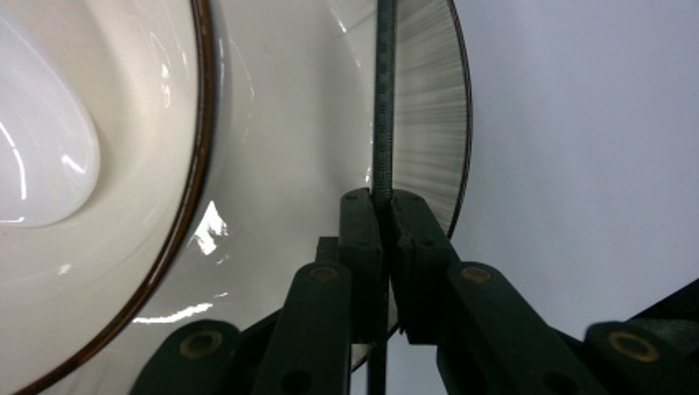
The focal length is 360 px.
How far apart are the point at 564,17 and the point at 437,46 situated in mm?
68

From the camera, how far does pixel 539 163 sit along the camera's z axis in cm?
14.3

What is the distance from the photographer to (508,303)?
62 mm

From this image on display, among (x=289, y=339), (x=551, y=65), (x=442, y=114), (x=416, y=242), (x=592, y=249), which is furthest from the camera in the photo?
(x=592, y=249)

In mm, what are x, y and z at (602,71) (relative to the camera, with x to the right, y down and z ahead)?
(100, -49, 140)

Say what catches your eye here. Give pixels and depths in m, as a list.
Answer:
- dark-edged bowl (124, 206): 0.099 m
- white saucer (421, 107): 0.111 m

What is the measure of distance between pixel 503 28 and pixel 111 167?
0.136 m

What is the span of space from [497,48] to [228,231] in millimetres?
117

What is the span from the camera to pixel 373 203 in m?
0.093

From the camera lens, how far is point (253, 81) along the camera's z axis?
11.4cm

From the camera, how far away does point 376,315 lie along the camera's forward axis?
7.9 cm

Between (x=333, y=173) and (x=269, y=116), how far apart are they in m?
0.029

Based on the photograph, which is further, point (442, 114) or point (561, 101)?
point (561, 101)

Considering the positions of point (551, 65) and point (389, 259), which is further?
point (551, 65)

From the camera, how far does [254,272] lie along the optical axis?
0.415 ft

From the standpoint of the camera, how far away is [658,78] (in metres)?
0.144

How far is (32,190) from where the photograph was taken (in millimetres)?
92

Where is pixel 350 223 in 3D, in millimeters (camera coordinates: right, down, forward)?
(0, 6, 84)
